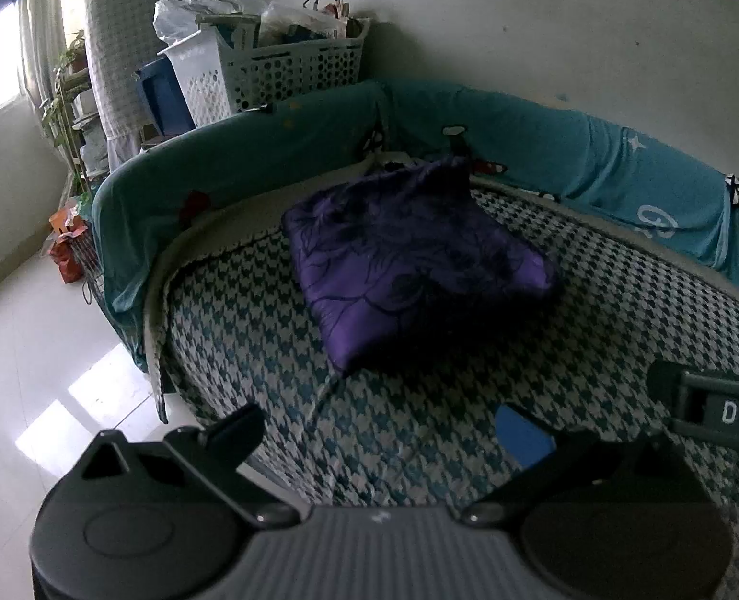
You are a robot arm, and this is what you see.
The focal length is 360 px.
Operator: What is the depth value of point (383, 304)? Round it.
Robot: Roughly 0.28 m
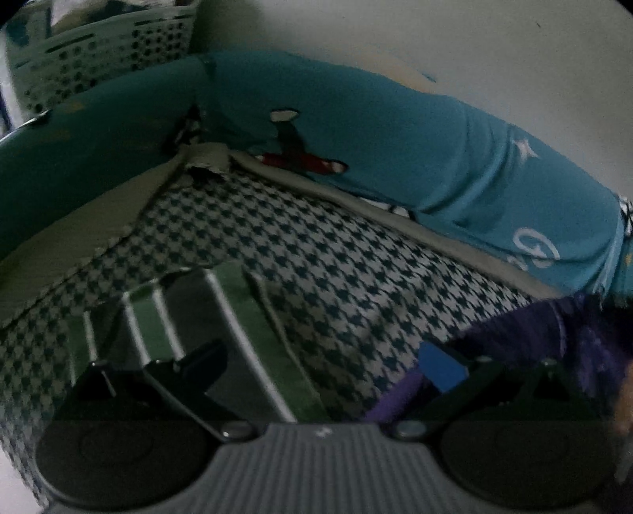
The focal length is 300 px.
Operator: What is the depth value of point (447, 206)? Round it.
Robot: Roughly 0.36 m
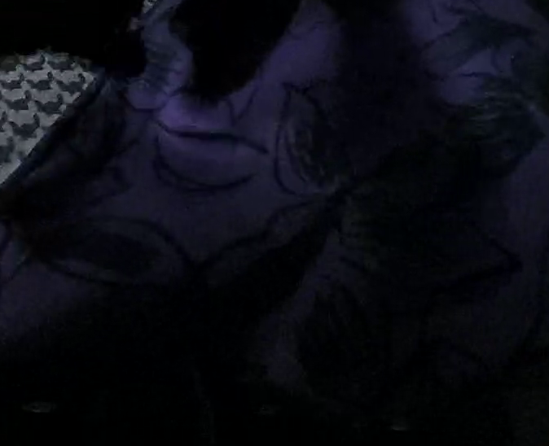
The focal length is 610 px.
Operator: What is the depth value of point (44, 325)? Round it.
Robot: Roughly 0.17 m
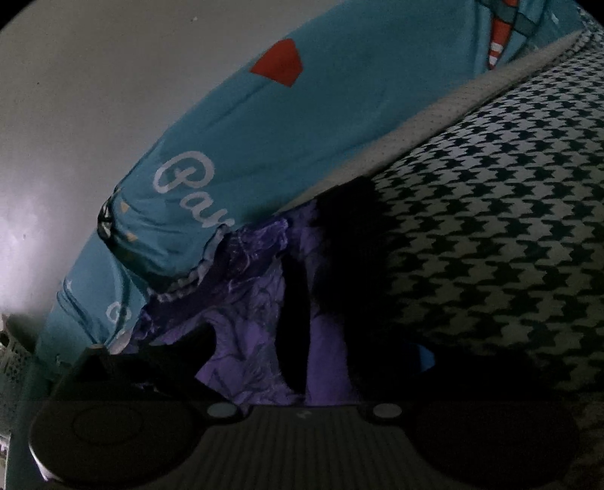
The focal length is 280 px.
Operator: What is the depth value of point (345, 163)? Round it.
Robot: Roughly 0.28 m
